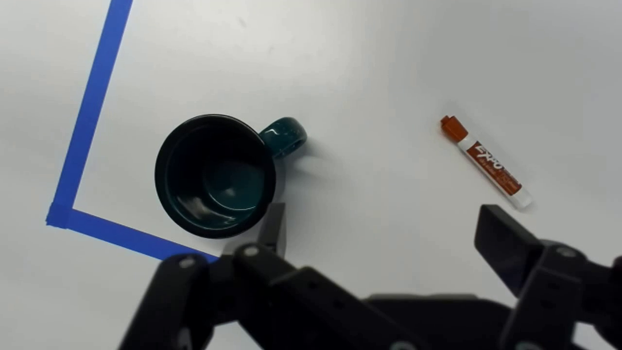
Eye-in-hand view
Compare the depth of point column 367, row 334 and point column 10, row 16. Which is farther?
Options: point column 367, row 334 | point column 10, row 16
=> point column 10, row 16
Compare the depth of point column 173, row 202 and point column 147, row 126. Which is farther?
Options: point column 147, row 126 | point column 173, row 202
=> point column 147, row 126
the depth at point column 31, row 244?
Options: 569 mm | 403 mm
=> 403 mm
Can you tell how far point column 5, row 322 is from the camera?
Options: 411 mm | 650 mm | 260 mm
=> 411 mm
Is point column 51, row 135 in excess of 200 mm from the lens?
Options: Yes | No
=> Yes
